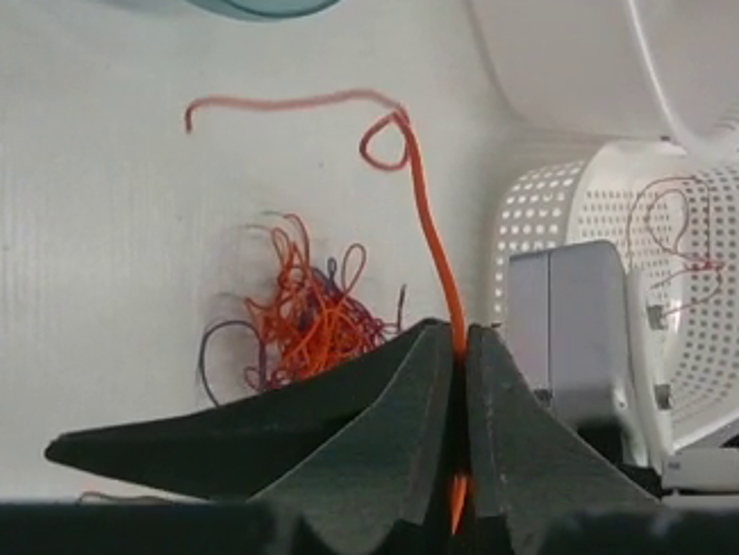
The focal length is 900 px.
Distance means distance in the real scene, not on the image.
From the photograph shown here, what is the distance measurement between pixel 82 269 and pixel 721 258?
2.021 feet

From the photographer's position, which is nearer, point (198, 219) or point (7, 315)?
point (7, 315)

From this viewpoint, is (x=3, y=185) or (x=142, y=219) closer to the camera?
(x=3, y=185)

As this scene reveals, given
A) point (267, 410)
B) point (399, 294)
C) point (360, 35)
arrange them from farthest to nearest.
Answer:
point (399, 294) → point (360, 35) → point (267, 410)

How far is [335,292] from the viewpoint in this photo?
1.735ft

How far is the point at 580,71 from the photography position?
556mm

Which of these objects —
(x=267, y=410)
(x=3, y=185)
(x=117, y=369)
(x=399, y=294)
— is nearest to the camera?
(x=267, y=410)

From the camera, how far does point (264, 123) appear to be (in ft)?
1.63

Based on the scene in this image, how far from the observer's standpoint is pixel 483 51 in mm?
622

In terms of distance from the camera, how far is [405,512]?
0.240ft

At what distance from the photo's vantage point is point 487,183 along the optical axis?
63.9 cm

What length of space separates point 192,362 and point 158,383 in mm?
21

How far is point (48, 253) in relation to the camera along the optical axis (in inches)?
16.54

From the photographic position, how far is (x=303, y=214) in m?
0.52

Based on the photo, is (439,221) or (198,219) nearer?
(198,219)

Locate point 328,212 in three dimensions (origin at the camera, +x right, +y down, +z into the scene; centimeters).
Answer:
(-2.3, -3.9, 53.6)

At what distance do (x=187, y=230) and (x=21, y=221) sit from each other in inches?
3.32

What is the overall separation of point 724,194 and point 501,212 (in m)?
0.30

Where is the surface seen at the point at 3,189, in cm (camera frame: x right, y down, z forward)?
(-15.7, -3.8, 40.3)

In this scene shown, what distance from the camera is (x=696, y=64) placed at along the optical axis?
700 millimetres

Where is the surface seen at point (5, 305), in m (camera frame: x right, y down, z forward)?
(-0.158, 0.012, 0.409)

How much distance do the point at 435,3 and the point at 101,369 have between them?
0.32 m

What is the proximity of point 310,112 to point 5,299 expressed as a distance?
197mm
